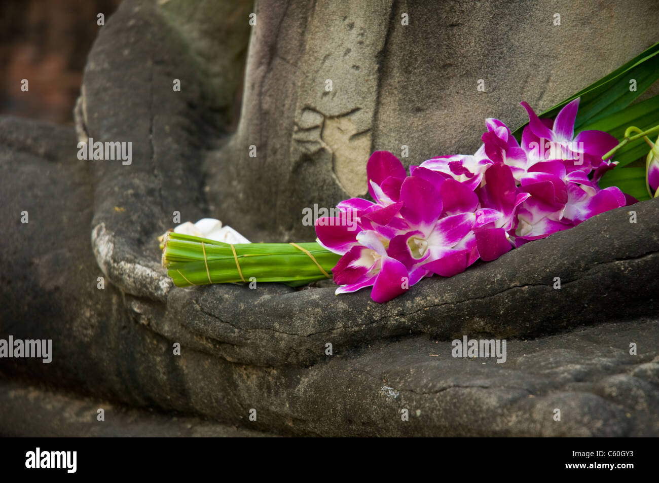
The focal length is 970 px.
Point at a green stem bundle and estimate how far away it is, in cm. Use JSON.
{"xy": [244, 261], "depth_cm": 59.2}
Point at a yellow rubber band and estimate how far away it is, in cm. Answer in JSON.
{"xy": [206, 263], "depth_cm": 58.8}
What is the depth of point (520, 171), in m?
0.557
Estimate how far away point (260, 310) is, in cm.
57.2
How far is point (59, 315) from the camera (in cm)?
68.9
